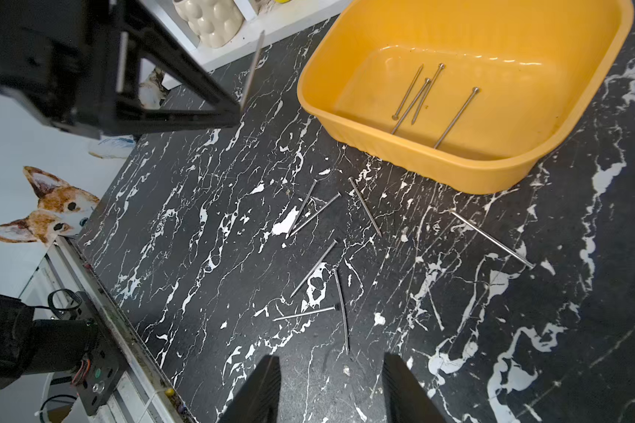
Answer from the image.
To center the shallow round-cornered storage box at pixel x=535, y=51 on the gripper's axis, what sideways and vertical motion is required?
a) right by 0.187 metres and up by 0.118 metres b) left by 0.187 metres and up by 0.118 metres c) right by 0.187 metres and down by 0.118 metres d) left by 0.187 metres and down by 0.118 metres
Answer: a) right by 0.187 metres and up by 0.118 metres
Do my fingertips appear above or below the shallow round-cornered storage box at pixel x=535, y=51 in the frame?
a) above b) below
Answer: b) below
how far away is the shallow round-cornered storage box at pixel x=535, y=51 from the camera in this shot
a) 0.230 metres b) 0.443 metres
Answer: a) 0.230 metres
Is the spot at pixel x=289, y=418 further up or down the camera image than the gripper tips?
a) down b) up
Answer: a) down
